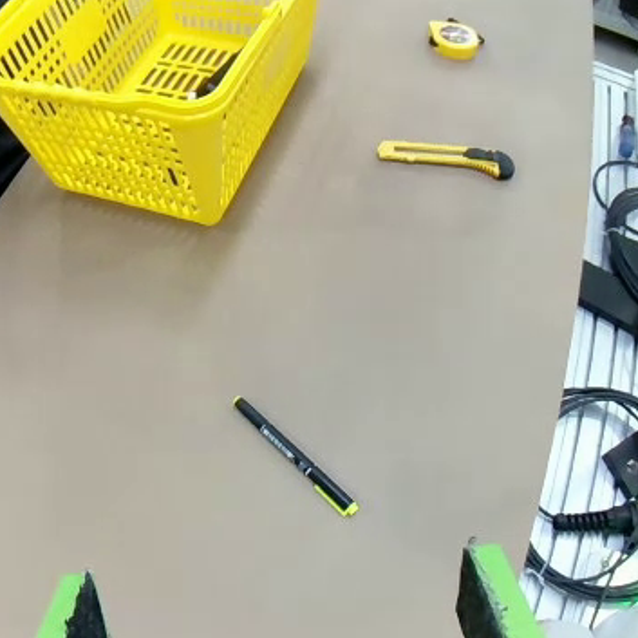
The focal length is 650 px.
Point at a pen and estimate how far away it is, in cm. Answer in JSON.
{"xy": [279, 440], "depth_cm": 51.9}
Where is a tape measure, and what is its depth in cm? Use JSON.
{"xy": [454, 40], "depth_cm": 70.0}
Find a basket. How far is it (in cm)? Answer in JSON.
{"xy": [102, 58], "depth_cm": 66.1}
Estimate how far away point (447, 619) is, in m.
0.454
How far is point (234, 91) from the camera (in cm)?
45.1
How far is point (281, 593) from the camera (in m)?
0.475
